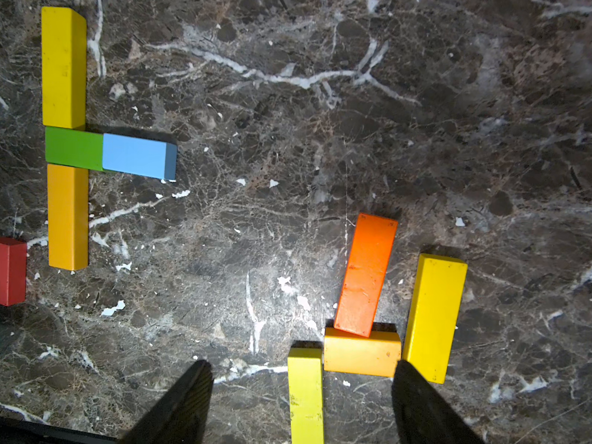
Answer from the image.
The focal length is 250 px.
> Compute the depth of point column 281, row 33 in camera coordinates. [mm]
The depth is 199 mm.
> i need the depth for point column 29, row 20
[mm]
I'd say 236 mm.
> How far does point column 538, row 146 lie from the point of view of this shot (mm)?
176 mm or so.
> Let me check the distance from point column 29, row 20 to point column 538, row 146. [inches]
approx 17.3 in
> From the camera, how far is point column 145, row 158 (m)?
I'd estimate 0.213 m.
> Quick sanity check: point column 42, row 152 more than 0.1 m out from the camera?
Yes
